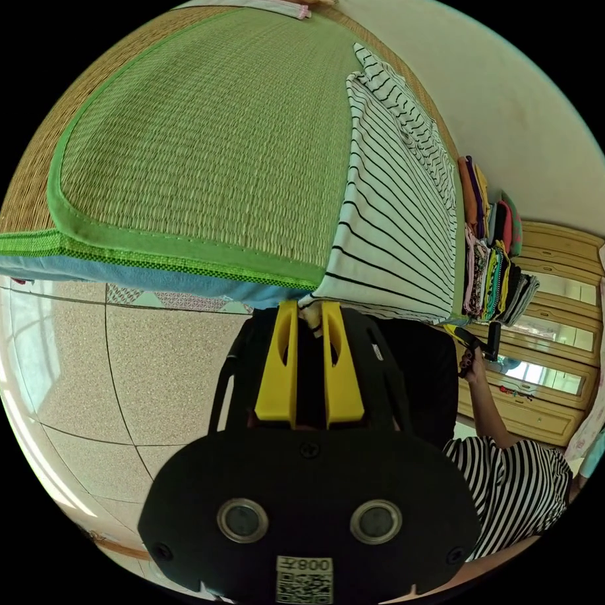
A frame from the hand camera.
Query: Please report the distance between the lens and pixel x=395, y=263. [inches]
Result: 12.4
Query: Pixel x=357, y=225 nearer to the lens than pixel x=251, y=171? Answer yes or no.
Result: No.
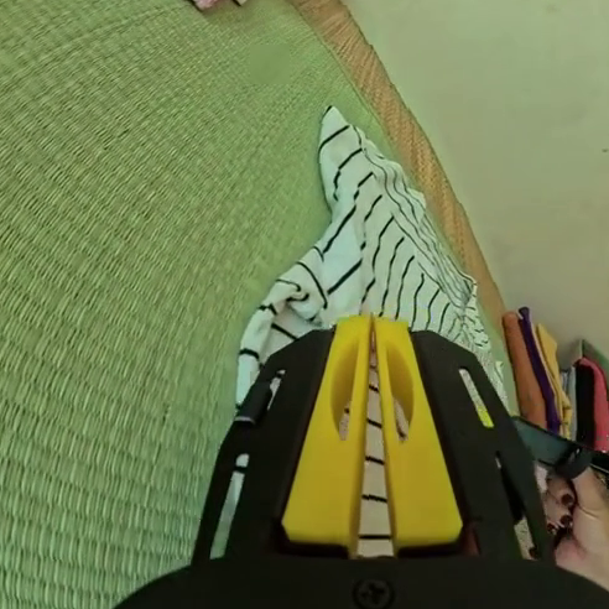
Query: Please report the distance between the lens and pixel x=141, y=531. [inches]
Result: 5.7
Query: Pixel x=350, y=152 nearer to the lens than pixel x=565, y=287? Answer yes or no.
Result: Yes.
